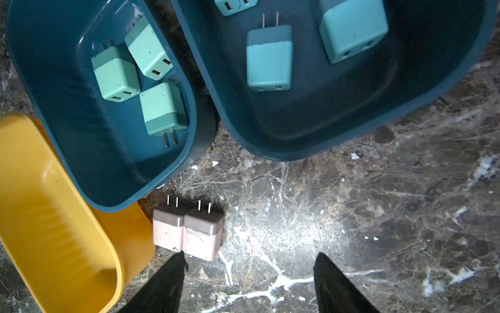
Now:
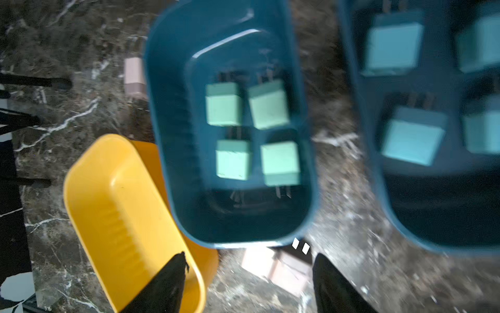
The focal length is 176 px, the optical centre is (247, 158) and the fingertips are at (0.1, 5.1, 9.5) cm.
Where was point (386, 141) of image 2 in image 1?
[247, 71]
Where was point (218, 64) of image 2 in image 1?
[102, 37]
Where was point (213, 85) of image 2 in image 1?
[95, 57]
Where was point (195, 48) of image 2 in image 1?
[77, 30]
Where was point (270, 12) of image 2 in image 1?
out of view
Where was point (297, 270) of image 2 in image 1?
[200, 231]
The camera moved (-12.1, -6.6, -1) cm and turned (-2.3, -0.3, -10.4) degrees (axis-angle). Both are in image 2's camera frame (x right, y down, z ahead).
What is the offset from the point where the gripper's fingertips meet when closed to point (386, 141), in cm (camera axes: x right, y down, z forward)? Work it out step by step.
Same point in image 1: (247, 71)
Lens distortion: small
Corrected for the turn = (247, 71) rotated by (2.3, 0.3, 10.4) degrees = (265, 64)
Parallax in x = 265 − 386 = -121 px
Pixels from centre = 265 − 247 = 18 px
Depth = (focal length × move right − pixels from centre × move ahead) ÷ parallax = (176 × (-12.1) − 18 × (-1)) ÷ (-121) = (-2129.6 − (-18)) ÷ (-121) = -2111.6 ÷ (-121) = 17.5 cm
Right of the camera = (x − centre x) × depth ÷ focal length = (386 − 247) × 17.5 ÷ 176 = 13.8 cm
Down from the camera = (y − centre y) × depth ÷ focal length = (141 − 158) × 17.5 ÷ 176 = -1.7 cm
Offset = (right, down, depth) − fingertips = (13.8, -1.7, 17.5) − (0.1, 5.1, 9.5) = (13.7, -6.8, 8.0) cm
Between the fingers? no
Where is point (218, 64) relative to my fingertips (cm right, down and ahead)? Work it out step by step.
Same point in image 1: (102, 37)
Lens distortion: small
Corrected for the turn = (102, 37) rotated by (2.3, 0.3, 10.4) degrees = (124, 2)
Parallax in x = 124 − 218 = -94 px
Pixels from centre = 124 − 247 = -123 px
Depth = (focal length × move right − pixels from centre × move ahead) ÷ parallax = (176 × (-12.1) − (-123) × (-1)) ÷ (-94) = (-2129.6 − 123) ÷ (-94) = -2252.6 ÷ (-94) = 24.0 cm
Right of the camera ≈ -3.9 cm
Down from the camera ≈ -12.1 cm
Offset = (right, down, depth) − fingertips = (-3.9, -12.1, 24.0) − (0.1, 5.1, 9.5) = (-4.0, -17.2, 14.5) cm
Between the fingers? no
